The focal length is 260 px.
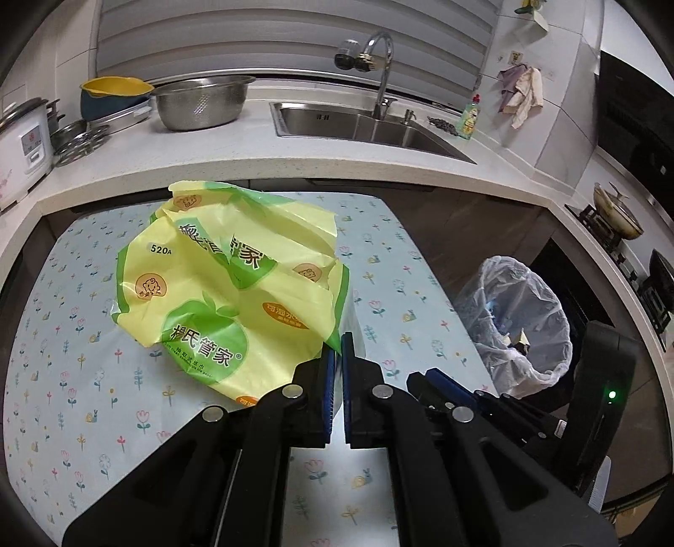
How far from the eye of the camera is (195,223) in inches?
4.80

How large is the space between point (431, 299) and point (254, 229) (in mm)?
265

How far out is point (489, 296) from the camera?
0.496 metres

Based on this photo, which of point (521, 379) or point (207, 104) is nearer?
point (521, 379)

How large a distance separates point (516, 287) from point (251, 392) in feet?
1.708

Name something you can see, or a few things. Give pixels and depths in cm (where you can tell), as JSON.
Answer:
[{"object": "steel sink", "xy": [367, 126], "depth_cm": 84.1}, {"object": "pot", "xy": [615, 215]}, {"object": "flowered table", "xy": [76, 337]}, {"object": "clear bag", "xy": [522, 320]}, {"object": "kitchen counter", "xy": [253, 156], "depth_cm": 39.1}]

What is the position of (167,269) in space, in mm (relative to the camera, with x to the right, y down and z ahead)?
(-92, -2, 119)

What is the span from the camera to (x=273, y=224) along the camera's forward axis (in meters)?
0.132

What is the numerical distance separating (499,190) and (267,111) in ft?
2.311

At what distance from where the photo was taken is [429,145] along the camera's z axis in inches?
31.10

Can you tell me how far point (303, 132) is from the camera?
810 mm

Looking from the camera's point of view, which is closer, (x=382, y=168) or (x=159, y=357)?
(x=159, y=357)

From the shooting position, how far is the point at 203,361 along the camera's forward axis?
0.116 m

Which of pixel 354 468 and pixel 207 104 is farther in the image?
pixel 207 104

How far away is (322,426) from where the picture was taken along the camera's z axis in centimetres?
6.4

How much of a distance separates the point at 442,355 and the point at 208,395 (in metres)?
0.250

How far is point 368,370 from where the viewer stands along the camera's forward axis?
3.55 inches

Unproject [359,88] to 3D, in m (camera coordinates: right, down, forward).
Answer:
(0.083, -0.730, 0.834)
